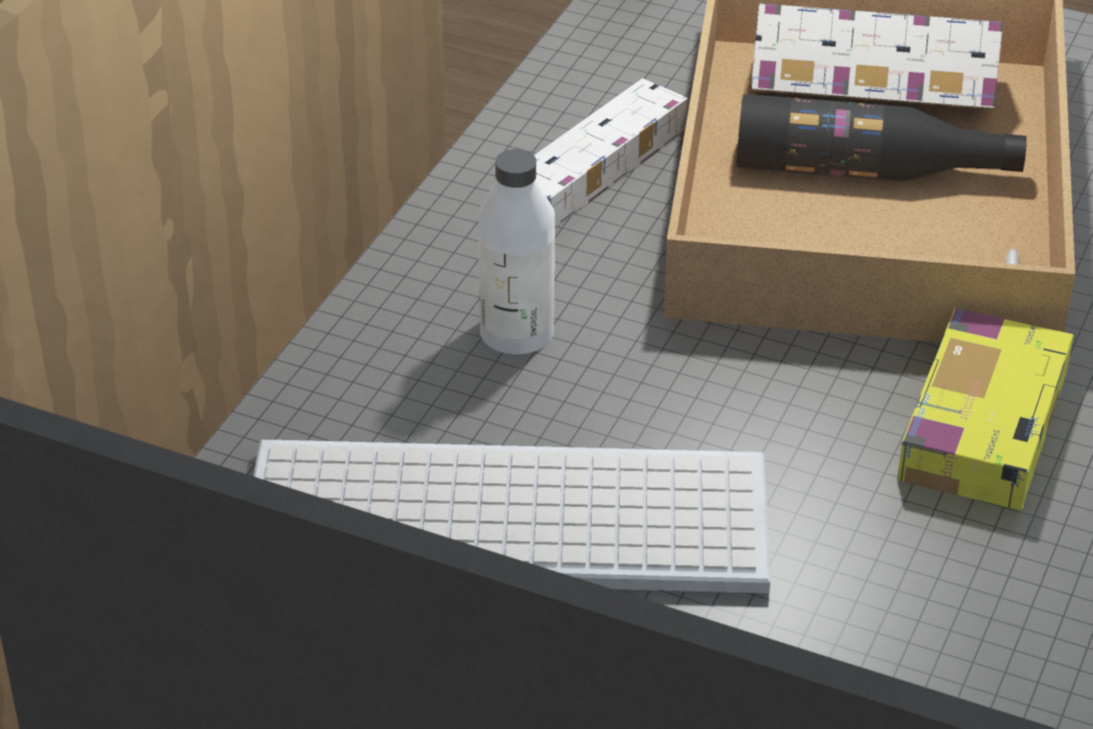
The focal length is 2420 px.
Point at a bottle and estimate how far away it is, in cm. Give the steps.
Pixel: (516, 259)
Endpoints: (478, 251), (553, 251)
Apparent size = 553 − 478 = 75 px
Physical size ≈ 5.5 cm
Depth = focal length × physical size / apparent size = 2420 × 5.5 / 75 = 177.5 cm
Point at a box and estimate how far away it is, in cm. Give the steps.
Pixel: (609, 146)
Endpoints: (587, 118), (628, 173)
Apparent size = √((628 − 587)² + (173 − 118)²) = 69 px
Physical size ≈ 5.7 cm
Depth = focal length × physical size / apparent size = 2420 × 5.7 / 69 = 199.9 cm
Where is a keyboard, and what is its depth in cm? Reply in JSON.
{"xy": [558, 505], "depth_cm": 167.1}
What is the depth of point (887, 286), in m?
1.806
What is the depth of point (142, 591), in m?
1.470
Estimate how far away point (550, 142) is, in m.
2.034
